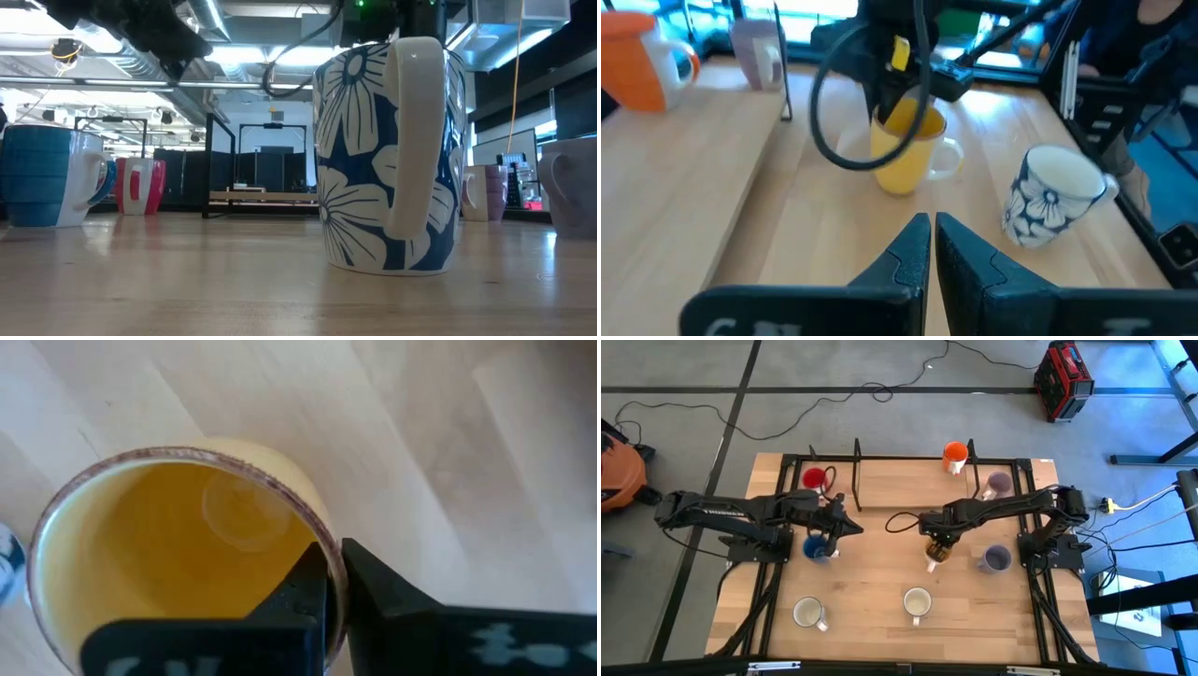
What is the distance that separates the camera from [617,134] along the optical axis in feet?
1.175

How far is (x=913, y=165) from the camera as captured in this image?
0.358m

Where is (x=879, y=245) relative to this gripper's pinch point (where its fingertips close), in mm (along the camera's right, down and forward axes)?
(-36, 66, 238)

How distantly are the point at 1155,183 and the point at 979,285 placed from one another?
2351 millimetres

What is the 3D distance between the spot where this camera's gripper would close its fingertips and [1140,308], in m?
0.077

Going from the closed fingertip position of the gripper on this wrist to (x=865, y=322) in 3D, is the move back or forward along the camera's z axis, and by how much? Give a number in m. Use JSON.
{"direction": "back", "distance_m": 0.074}

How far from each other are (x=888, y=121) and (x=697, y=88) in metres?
0.314

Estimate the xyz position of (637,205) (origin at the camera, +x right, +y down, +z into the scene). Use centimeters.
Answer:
(-26.2, 3.4, 29.5)

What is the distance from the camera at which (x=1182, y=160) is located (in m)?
2.057

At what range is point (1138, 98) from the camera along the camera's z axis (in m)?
0.698

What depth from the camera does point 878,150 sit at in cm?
35.2

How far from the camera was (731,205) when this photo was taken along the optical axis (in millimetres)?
309

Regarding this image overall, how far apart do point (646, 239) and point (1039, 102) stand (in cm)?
67.7

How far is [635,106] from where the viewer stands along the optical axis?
0.383 m

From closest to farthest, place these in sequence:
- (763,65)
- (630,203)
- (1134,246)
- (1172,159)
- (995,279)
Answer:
(995,279), (630,203), (1134,246), (763,65), (1172,159)

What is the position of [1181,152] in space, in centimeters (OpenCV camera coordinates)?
(197.7, -13.1, 212.2)

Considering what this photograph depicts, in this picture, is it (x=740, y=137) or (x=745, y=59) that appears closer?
(x=740, y=137)

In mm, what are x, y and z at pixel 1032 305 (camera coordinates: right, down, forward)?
(18, 19, 41)

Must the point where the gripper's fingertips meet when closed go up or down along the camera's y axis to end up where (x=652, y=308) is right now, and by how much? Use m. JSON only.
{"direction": "down", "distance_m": 0.087}

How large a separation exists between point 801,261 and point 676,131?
236 mm

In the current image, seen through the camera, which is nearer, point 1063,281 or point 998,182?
point 1063,281

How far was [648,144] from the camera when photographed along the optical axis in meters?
0.354

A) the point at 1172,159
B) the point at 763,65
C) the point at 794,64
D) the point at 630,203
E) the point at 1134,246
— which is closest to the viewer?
the point at 630,203

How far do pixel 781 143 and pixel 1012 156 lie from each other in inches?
14.38

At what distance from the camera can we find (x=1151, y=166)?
77.66 inches

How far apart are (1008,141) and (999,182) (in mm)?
112
